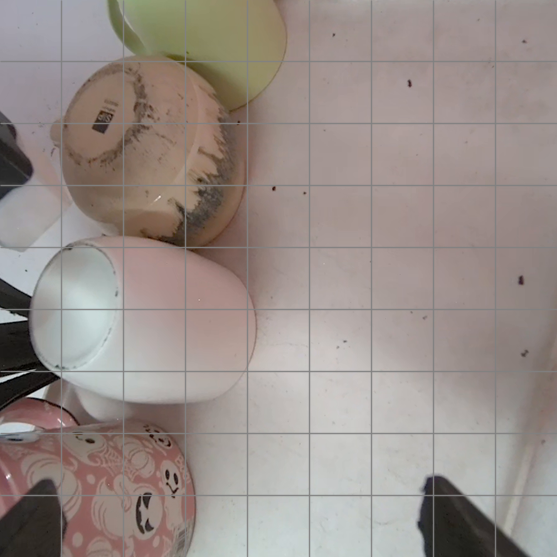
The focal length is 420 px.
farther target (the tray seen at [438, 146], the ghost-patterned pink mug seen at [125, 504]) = tray
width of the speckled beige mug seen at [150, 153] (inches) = 4.1
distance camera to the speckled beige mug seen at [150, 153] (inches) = 8.1
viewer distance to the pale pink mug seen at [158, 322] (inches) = 7.3
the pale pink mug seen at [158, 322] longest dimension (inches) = 4.5
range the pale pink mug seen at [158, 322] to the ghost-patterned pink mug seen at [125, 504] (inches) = 3.2
